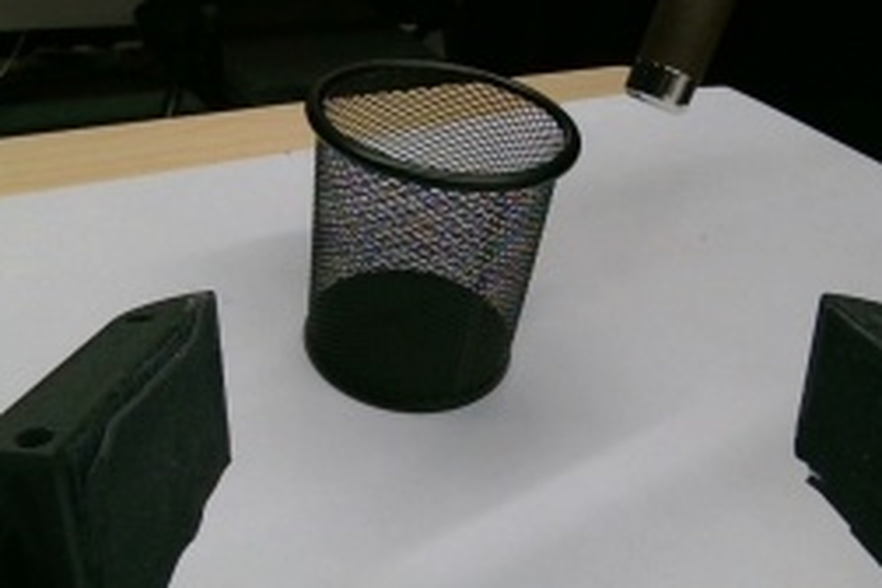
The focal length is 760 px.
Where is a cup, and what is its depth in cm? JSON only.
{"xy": [446, 148], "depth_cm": 29.2}
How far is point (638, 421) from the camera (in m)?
0.296
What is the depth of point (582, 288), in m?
0.359
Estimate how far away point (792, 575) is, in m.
0.250
